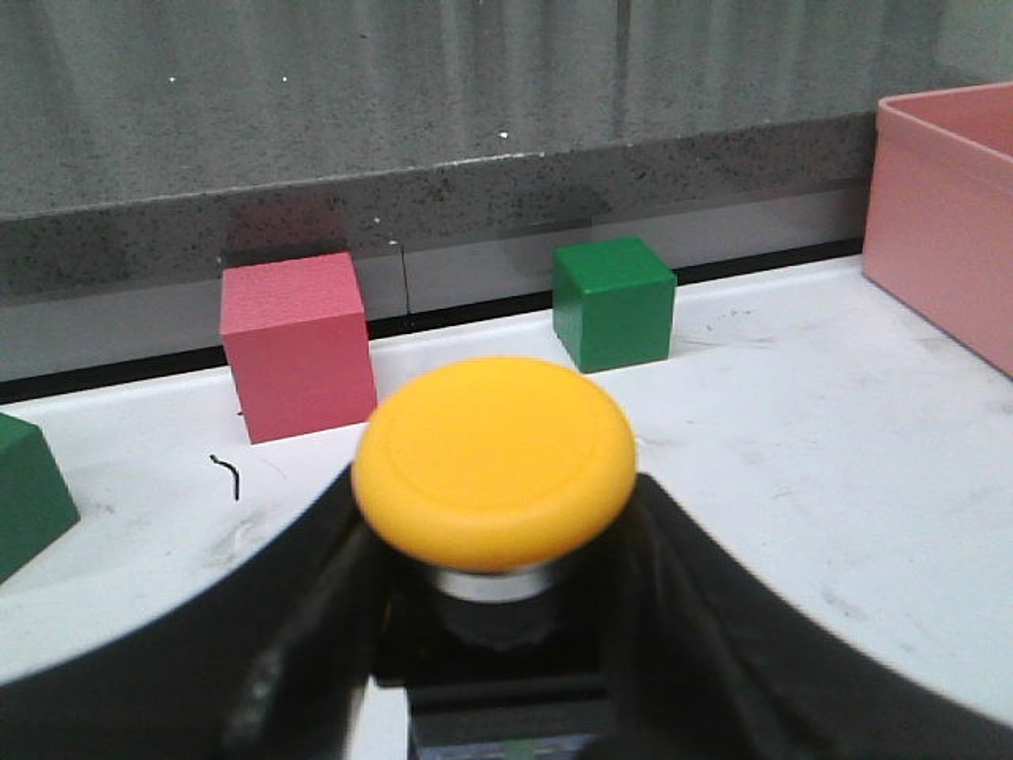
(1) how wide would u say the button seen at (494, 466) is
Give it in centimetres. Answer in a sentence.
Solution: The button seen at (494, 466) has a width of 3.8 centimetres.
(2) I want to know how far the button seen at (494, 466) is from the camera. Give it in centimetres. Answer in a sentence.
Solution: The camera sees the button seen at (494, 466) at a depth of 9.8 centimetres.
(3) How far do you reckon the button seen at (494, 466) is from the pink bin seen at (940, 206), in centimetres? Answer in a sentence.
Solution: The distance from the button seen at (494, 466) to the pink bin seen at (940, 206) is 37.6 centimetres.
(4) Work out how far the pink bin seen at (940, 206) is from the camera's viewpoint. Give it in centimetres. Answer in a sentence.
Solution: Measured from the camera, the pink bin seen at (940, 206) is 39.2 centimetres away.
